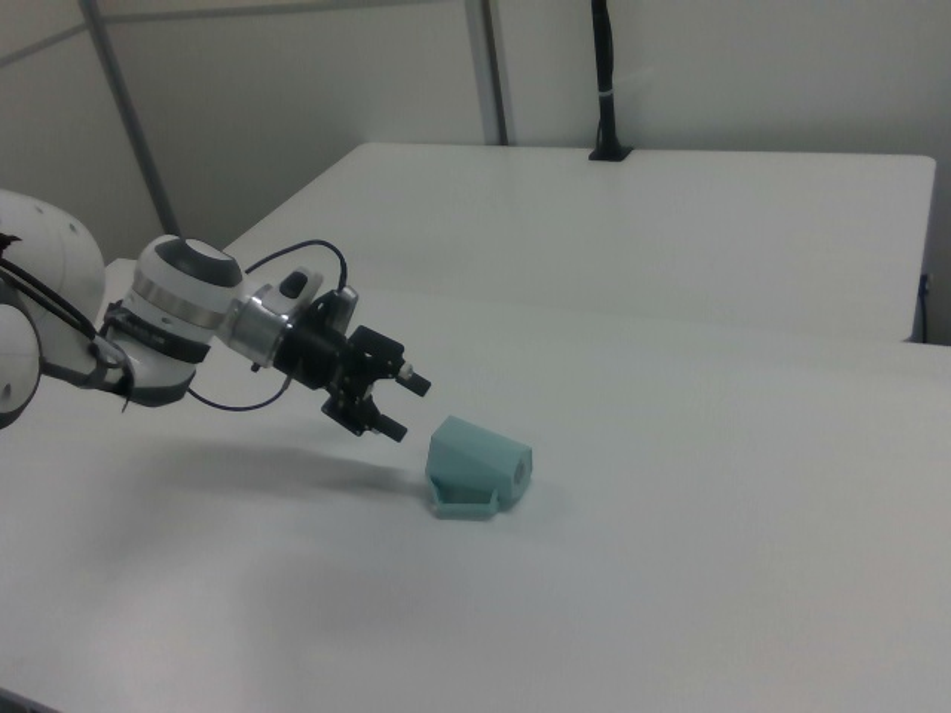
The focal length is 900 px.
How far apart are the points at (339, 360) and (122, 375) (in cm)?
23.6
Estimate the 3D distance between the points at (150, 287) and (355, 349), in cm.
22.3
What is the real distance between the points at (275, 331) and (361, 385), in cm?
11.4
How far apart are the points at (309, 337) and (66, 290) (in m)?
0.339
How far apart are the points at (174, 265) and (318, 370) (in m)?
0.195
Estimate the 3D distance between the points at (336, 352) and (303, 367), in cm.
4.0
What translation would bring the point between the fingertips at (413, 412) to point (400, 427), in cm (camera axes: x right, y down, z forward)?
-1.8, 2.0, 3.4
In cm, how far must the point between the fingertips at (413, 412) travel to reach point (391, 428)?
4.6
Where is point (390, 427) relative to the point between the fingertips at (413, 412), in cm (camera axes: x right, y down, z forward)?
-3.0, 1.9, 2.9
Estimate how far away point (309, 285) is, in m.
1.028
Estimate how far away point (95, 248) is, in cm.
74.0
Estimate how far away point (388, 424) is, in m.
1.076
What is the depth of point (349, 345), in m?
0.995
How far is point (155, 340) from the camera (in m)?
0.921
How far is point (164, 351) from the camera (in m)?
0.926
